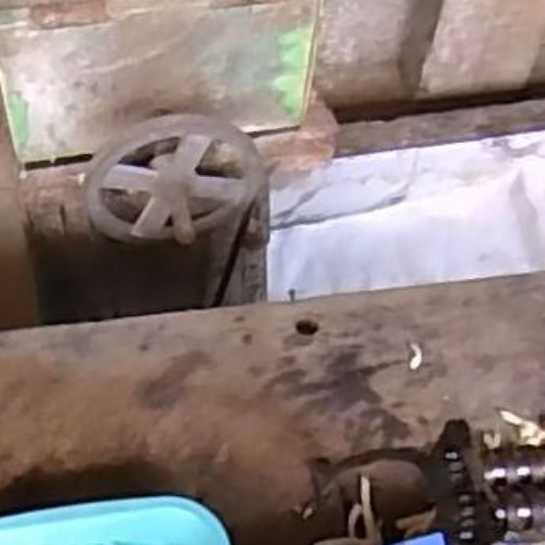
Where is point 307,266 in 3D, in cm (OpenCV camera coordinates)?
(6.4, -1.2, 184.7)

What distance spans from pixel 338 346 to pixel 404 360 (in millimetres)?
54

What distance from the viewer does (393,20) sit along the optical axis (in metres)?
2.084

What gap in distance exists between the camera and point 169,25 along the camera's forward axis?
999mm

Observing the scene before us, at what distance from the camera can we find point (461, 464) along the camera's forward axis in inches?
18.92

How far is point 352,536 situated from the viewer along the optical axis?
28.23 inches

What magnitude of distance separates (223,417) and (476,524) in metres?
0.326

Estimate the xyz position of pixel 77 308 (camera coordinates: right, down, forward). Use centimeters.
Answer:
(-24.9, 4.6, 121.5)

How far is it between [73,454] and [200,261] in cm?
54.3

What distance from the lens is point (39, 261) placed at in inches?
46.01

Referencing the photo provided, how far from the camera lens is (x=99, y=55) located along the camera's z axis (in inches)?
40.11

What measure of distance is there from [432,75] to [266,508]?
1503mm

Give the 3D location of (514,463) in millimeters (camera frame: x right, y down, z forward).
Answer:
(116, 91, 489)

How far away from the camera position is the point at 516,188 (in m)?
1.906

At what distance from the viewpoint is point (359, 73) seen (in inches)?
86.07

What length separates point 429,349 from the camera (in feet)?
2.661

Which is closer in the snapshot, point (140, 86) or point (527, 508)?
point (527, 508)

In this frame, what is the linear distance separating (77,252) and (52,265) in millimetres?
34

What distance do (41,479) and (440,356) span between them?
33.3cm

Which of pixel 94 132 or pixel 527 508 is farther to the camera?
pixel 94 132
